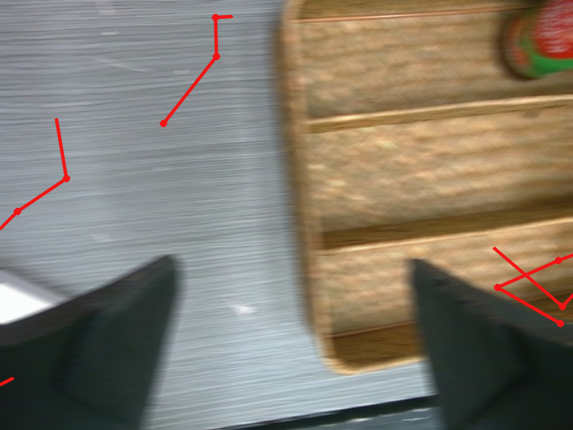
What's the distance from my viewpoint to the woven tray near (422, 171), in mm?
314

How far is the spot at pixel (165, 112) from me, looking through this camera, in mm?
291

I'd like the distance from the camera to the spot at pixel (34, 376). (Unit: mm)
69

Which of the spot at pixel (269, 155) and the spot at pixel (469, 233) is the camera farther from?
spot at pixel (269, 155)

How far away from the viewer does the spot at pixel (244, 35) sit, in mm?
291

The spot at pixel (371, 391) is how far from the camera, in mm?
333

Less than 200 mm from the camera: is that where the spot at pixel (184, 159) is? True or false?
false

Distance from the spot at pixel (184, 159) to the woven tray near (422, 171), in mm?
190

